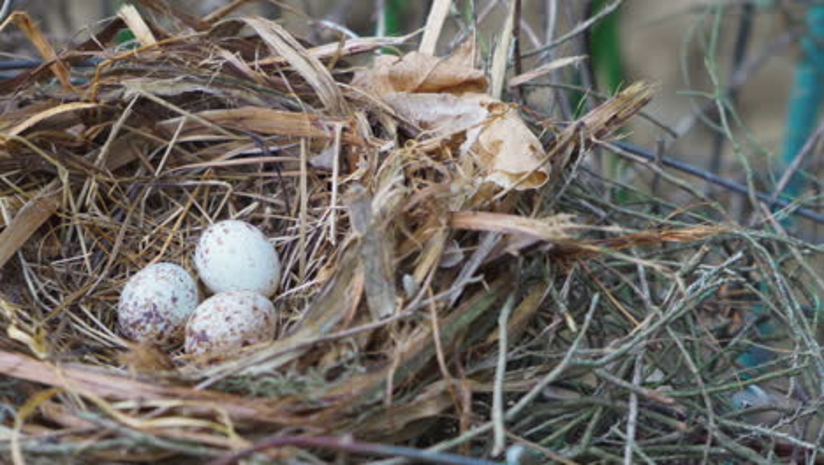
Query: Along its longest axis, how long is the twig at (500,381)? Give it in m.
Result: 0.036 m
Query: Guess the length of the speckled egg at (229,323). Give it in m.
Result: 0.025 m
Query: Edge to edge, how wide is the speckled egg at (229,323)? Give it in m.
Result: 0.016 m
